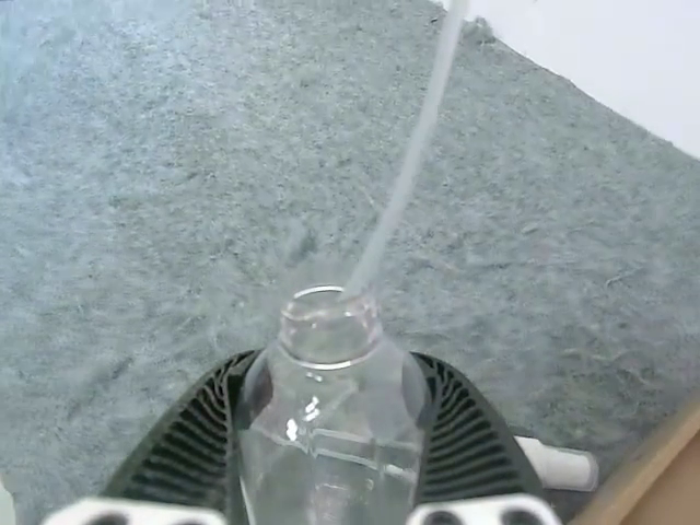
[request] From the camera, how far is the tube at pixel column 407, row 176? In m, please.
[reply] Somewhere near 0.34 m.
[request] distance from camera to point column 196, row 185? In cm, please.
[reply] It's roughly 32 cm from the lens.
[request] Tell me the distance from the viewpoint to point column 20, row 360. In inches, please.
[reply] It's roughly 10 in from the lens.
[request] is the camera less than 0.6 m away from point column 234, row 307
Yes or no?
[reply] yes
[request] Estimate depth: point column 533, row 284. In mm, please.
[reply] It's roughly 296 mm from the lens.
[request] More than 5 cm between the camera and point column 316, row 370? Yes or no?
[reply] yes
